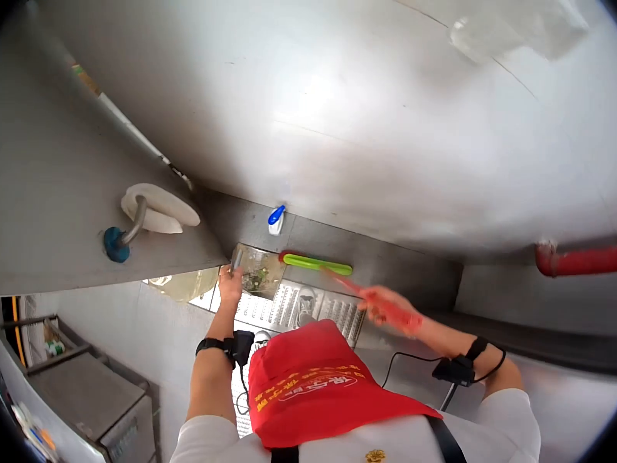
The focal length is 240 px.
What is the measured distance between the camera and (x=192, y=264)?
2.115ft

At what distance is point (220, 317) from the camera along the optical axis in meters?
0.427

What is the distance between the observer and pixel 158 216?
42.6 centimetres

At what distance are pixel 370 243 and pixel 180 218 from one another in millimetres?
1170

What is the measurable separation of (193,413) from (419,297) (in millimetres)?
1514

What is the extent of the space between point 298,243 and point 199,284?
1.883ft

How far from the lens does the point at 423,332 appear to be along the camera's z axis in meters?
0.383

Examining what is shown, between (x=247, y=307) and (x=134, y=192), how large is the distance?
1001 millimetres

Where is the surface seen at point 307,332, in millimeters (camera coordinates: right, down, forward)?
(-3, 364, 804)

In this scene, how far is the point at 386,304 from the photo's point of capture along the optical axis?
0.426m

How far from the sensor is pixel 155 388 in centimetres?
115.5

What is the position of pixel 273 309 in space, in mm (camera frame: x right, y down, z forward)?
(-194, 432, 1260)

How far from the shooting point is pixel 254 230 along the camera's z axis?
1259 mm

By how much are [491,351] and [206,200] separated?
1.451m

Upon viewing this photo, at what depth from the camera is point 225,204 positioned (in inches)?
51.15

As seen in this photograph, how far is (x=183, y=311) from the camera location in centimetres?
118.3

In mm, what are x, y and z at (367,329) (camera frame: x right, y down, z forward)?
(348, 586, 1294)
